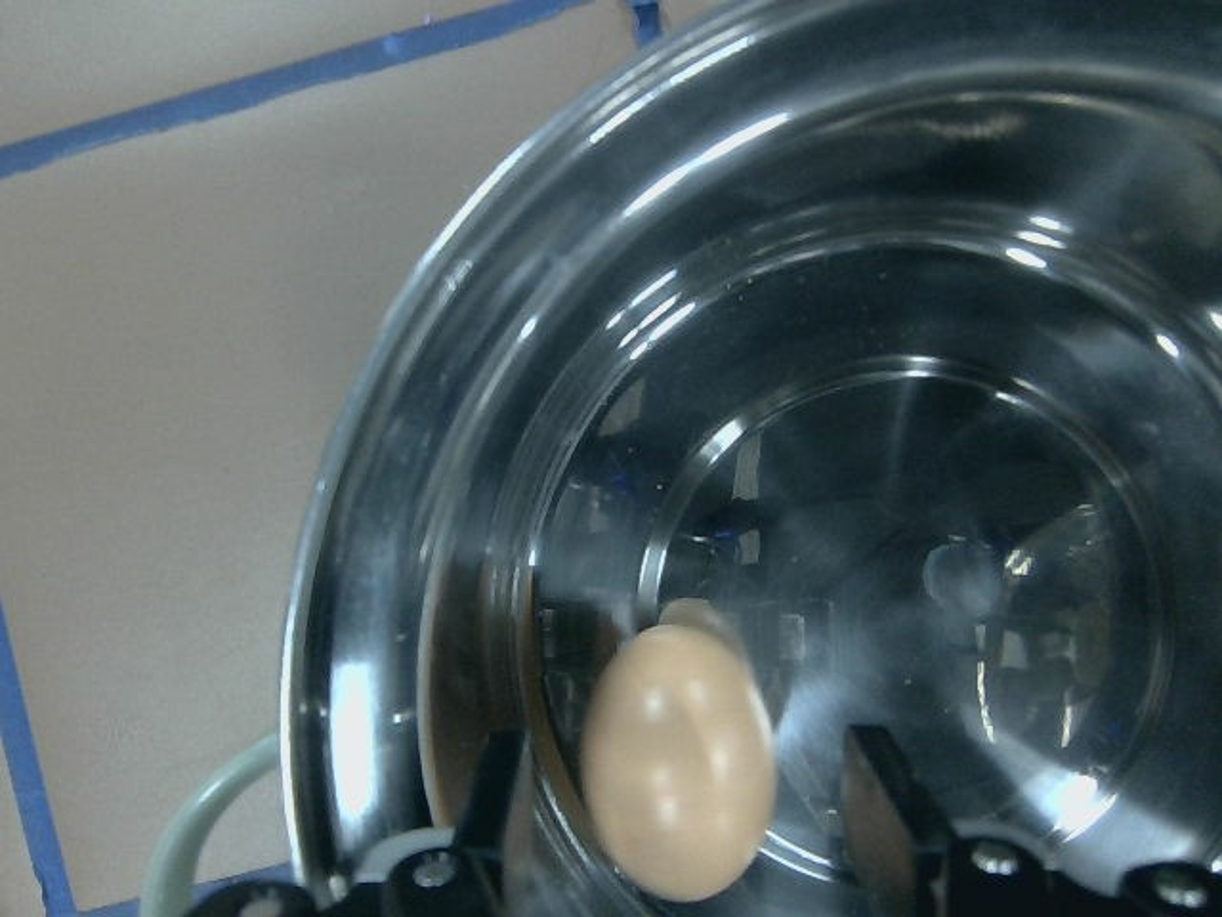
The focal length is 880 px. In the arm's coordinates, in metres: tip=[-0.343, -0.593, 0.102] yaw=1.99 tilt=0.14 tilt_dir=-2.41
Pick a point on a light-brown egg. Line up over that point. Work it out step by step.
Light-brown egg: pixel (676, 740)
Spot straight below the gripper: (680, 737)
Offset right in the image ≈ -0.001 m
Offset up in the image ≈ -0.001 m
Image right, in the arm's axes = (cos(yaw), sin(yaw)) = (cos(1.99), sin(1.99)) = (-0.407, 0.913)
Image up, in the arm's axes = (-sin(yaw), cos(yaw)) = (-0.913, -0.407)
Move = offset right × image right + offset up × image up = -0.001 × (-0.407, 0.913) + (-0.001) × (-0.913, -0.407) = (0.001, -0.001) m
Target = tip + move = (-0.343, -0.593) + (0.001, -0.001) = (-0.342, -0.594) m
Length of the move = √(0.001² + (-0.001)²) = 0.001 m
Lined up before moving (within 0.02 m)? 0.001 < 0.02, so yes
